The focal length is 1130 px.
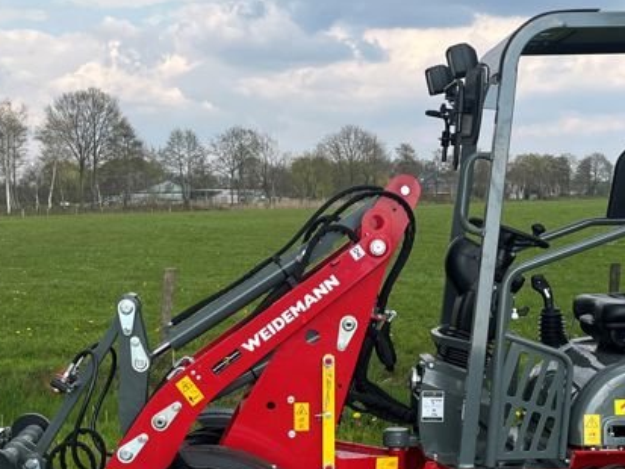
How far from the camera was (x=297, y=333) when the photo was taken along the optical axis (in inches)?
174

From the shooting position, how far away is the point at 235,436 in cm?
445

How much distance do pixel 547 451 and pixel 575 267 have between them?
56.9ft

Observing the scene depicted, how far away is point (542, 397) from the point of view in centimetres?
433

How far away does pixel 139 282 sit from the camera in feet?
73.5

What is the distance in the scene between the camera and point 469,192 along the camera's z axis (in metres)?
5.09

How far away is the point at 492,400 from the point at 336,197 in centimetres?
112

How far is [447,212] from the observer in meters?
5.30

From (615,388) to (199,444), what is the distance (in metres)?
1.67

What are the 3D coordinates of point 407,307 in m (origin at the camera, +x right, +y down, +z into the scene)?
(1.42, 1.10, 16.82)

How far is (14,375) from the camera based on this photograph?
34.7ft

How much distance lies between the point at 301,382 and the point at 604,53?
211 cm

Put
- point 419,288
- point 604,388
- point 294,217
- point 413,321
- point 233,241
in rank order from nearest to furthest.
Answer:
point 604,388
point 413,321
point 419,288
point 233,241
point 294,217

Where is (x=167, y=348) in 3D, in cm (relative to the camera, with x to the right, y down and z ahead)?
(-57, 45, 443)

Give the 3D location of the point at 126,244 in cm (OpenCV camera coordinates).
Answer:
(-584, 33, 3544)

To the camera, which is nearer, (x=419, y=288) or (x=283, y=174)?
(x=419, y=288)

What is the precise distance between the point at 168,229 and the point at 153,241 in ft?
29.6

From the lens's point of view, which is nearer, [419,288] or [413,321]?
[413,321]

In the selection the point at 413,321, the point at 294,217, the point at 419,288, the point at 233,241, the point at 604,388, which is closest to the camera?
the point at 604,388

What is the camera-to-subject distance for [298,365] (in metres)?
4.43

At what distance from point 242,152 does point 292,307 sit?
243 ft

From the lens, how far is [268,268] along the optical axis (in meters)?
4.65

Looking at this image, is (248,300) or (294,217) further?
(294,217)
